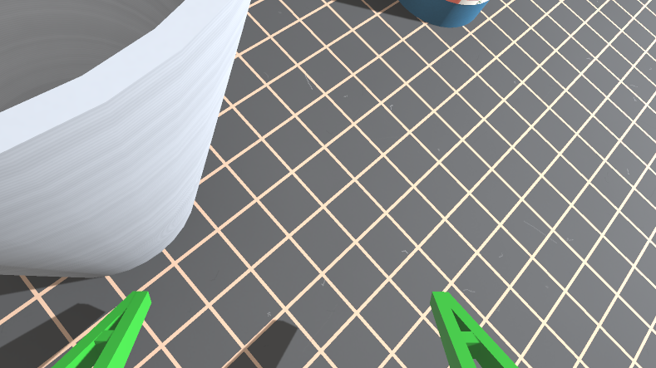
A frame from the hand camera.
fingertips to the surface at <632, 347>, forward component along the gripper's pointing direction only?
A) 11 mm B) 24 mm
B)
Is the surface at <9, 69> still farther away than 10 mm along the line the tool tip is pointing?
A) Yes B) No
A)
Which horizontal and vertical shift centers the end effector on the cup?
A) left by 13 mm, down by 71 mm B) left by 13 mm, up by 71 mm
B)
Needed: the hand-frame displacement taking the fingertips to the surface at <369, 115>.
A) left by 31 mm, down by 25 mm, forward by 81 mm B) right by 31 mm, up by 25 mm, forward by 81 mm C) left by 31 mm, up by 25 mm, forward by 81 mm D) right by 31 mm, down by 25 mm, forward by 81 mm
B)
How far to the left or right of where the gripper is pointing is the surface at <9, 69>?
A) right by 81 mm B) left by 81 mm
B)
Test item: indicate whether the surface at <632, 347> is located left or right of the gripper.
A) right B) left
A)
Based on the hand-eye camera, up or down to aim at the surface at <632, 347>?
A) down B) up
A)
